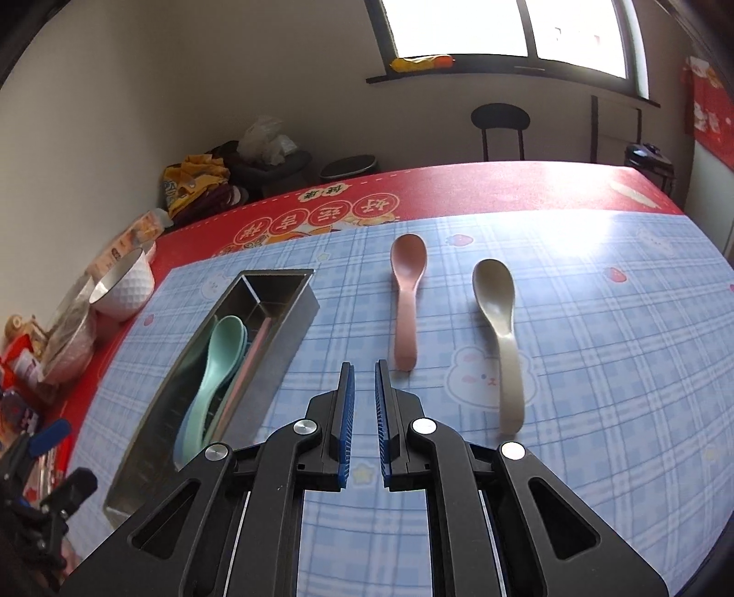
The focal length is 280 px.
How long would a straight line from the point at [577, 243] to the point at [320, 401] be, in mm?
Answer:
316 millimeters
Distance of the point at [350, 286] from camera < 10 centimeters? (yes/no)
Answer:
no
